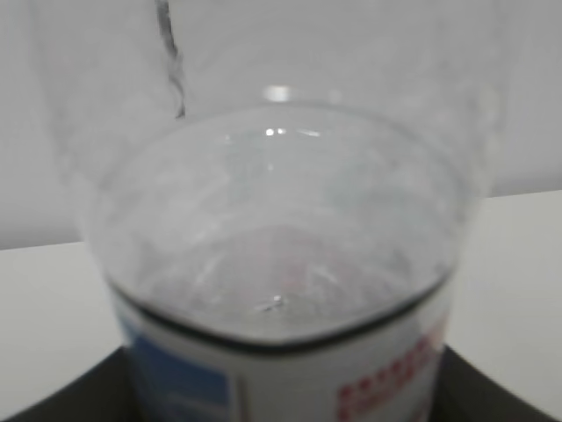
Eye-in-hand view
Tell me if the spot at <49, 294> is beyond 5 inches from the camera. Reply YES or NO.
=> YES
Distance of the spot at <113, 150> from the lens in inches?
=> In camera coordinates, the spot at <113, 150> has a depth of 12.7 inches.
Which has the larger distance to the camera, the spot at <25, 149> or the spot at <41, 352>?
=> Between the spot at <25, 149> and the spot at <41, 352>, the one lying at greater depth is the spot at <25, 149>.
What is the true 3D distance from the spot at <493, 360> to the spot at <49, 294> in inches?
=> Measured point to point, the spot at <493, 360> and the spot at <49, 294> are 10.8 inches apart.
